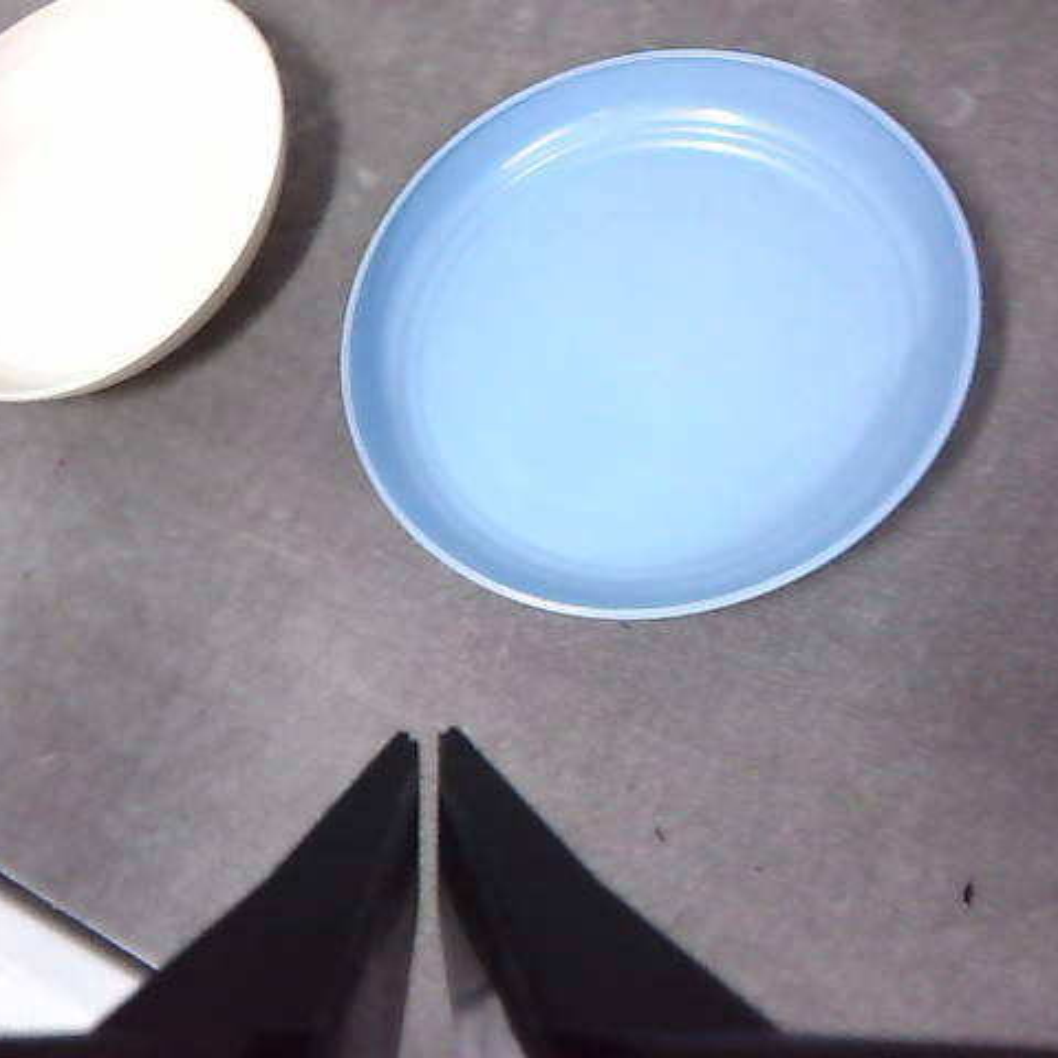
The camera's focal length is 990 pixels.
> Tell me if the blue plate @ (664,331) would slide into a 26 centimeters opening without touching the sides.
Yes.
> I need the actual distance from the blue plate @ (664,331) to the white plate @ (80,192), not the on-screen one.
Approximately 27.0 centimeters.
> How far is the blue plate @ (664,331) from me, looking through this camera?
Approximately 33.8 centimeters.
